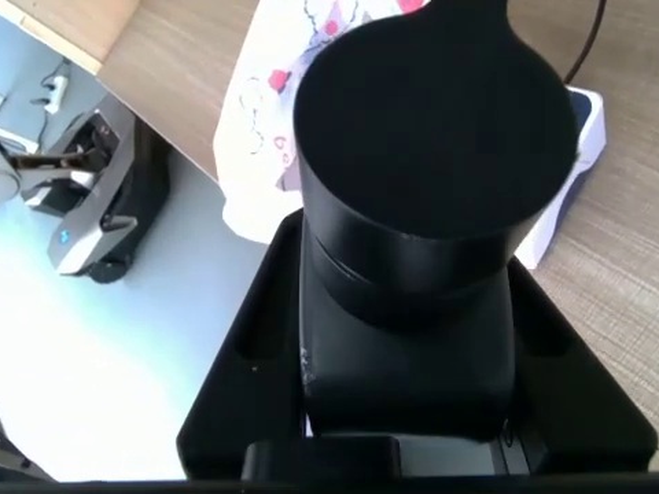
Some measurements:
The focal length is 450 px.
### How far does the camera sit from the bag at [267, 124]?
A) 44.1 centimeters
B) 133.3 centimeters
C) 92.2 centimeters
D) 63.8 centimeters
A

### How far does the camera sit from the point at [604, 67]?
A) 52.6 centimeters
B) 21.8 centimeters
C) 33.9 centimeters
C

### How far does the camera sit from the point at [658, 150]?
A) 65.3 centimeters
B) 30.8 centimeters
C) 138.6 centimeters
B

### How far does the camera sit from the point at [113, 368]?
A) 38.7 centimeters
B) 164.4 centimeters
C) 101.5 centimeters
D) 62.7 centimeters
B

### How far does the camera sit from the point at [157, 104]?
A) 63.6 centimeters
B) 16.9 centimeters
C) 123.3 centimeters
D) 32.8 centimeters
A

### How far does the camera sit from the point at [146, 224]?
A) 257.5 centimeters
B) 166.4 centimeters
B

